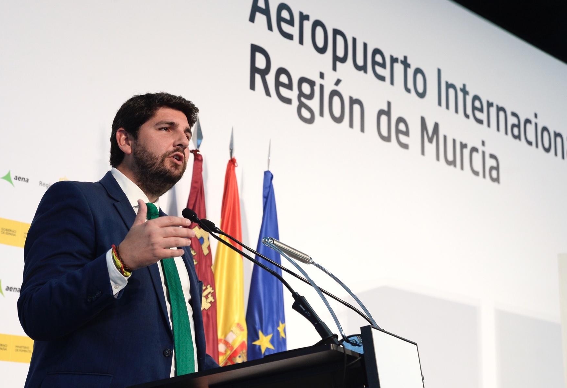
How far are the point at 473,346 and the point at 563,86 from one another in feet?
9.88

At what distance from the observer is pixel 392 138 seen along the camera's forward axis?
515cm

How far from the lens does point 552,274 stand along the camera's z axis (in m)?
6.20

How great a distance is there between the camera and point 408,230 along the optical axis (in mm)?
5078

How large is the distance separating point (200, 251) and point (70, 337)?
181 cm

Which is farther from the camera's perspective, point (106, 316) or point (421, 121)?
point (421, 121)

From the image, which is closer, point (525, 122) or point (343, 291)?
point (343, 291)

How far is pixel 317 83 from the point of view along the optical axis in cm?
473

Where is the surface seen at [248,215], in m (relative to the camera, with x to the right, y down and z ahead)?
(-0.20, 0.13, 4.17)

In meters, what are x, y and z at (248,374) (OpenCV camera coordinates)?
(-0.08, 0.41, 1.62)

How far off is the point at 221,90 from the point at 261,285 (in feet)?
3.84

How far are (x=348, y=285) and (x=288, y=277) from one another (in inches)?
19.7

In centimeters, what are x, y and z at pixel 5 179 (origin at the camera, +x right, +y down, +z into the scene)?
(-124, -7, 316)

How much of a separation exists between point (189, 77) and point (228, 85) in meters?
0.28

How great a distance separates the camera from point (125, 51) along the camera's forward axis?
3786mm

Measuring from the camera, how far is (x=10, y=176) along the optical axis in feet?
10.5

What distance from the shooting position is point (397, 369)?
172 centimetres

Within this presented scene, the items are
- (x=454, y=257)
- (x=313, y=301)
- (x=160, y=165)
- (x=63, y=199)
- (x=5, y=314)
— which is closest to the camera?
(x=63, y=199)

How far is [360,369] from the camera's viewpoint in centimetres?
165

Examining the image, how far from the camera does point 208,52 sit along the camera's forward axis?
4.16 m

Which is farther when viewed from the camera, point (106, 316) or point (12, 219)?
point (12, 219)

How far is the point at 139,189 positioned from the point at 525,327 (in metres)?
4.36

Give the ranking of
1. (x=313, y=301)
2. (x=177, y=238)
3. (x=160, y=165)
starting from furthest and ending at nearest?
(x=313, y=301)
(x=160, y=165)
(x=177, y=238)
